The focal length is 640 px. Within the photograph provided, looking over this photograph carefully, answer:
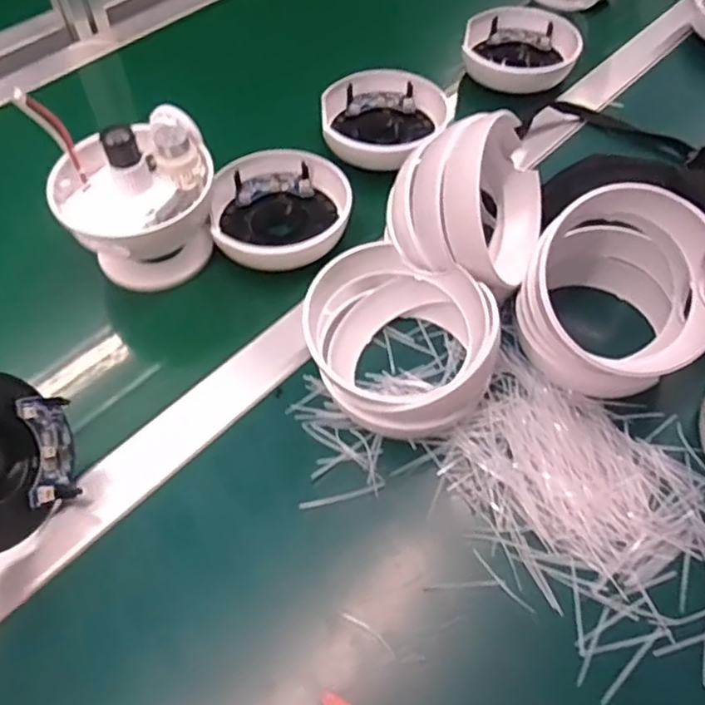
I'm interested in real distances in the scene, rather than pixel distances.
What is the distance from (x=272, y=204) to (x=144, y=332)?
6.10 inches

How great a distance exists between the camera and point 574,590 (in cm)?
37.6

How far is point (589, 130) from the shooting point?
2.062ft

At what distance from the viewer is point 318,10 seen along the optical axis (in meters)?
1.708

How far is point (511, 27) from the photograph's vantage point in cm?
67.5

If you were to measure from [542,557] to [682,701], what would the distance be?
97mm

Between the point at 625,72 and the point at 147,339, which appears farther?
the point at 625,72

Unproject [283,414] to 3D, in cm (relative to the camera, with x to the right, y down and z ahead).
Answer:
(-4.7, 4.2, 43.9)

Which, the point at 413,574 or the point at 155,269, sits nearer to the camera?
the point at 413,574

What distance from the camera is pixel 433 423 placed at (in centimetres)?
42.0

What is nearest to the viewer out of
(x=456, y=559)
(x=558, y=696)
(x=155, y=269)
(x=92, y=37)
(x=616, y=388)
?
(x=558, y=696)

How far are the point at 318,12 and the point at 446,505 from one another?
1.653 m

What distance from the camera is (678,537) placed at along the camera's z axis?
39.2cm

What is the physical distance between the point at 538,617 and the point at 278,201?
1.191 ft

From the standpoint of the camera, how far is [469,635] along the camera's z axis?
1.184ft

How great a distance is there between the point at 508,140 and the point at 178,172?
0.800ft

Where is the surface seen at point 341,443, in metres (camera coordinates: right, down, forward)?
(-0.007, 0.060, 0.428)

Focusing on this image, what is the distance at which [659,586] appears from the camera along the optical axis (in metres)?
0.377

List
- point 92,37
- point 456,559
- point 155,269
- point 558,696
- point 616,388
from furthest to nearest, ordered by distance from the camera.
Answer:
point 92,37, point 155,269, point 616,388, point 456,559, point 558,696

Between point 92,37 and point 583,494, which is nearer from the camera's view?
point 583,494

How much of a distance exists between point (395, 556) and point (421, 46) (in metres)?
1.590

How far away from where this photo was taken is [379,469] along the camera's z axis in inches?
16.41

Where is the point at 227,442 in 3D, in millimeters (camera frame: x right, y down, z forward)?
(-83, 60, 426)
